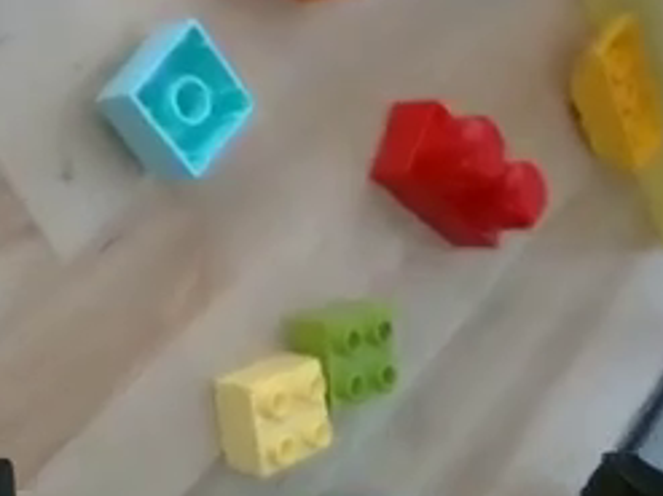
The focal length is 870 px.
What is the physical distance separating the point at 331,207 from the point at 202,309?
0.067m

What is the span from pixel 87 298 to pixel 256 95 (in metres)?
0.091

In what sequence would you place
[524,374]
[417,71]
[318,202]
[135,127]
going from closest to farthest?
[135,127] < [318,202] < [417,71] < [524,374]

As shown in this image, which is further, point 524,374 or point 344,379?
point 524,374

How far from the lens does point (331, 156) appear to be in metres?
0.318

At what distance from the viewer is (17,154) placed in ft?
0.763

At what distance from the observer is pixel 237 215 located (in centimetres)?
28.8

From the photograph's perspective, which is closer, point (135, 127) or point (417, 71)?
point (135, 127)

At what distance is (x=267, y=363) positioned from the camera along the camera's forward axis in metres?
0.292

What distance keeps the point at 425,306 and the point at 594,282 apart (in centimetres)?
13.0

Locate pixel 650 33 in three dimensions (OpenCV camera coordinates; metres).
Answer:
(0.138, -0.093, 0.414)

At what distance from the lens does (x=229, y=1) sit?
0.928ft

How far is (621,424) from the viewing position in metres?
0.478

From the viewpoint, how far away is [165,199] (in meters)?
0.267

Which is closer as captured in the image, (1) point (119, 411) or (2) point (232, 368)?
(1) point (119, 411)

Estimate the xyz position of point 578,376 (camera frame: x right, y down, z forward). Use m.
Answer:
(0.121, 0.065, 0.445)

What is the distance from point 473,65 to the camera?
37.4 cm

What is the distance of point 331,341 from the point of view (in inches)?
11.58

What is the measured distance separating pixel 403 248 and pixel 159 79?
13.6cm

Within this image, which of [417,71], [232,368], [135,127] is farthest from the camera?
[417,71]

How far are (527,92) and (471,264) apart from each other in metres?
0.081

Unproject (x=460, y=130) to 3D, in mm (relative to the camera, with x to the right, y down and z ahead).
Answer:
(44, -41, 319)

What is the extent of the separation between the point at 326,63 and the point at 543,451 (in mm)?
222
